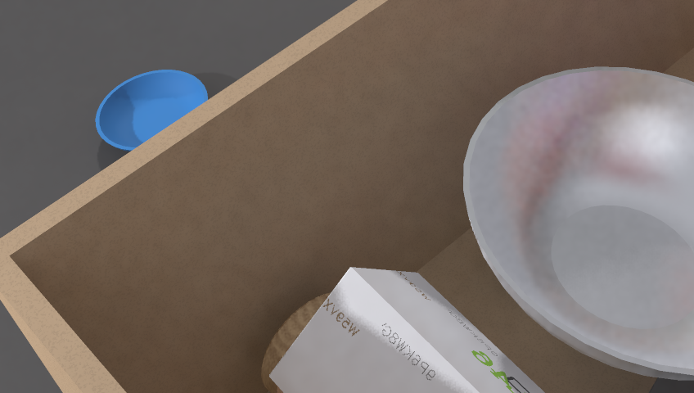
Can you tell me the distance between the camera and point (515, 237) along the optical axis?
1.766 feet

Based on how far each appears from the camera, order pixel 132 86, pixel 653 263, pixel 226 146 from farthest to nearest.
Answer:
1. pixel 132 86
2. pixel 653 263
3. pixel 226 146

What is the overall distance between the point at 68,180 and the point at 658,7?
447mm

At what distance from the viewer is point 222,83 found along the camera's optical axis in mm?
846

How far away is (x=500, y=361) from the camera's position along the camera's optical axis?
0.491 m

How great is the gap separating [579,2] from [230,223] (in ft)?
0.876

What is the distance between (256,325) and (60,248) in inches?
6.26

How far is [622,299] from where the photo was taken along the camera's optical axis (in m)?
0.529

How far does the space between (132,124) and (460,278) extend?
302 mm

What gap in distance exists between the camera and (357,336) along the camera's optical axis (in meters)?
0.466

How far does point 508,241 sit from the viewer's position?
20.96 inches

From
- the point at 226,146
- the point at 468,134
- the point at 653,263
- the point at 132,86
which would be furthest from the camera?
the point at 132,86

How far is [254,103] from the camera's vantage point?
50.6 cm

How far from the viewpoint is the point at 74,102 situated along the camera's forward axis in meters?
0.857

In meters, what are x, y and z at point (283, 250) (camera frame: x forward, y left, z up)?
(0.581, 0.035, -0.030)

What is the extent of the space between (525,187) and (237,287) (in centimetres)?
16.3

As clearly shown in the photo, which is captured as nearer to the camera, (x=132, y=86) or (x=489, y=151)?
(x=489, y=151)

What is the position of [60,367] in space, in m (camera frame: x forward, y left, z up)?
(0.415, 0.113, -0.067)

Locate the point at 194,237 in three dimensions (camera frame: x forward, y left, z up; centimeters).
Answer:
(52.7, 7.6, -2.0)

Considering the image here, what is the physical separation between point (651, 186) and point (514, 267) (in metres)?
0.107

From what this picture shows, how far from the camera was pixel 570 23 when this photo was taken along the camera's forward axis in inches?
25.83

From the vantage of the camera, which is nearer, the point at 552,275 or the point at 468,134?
the point at 552,275
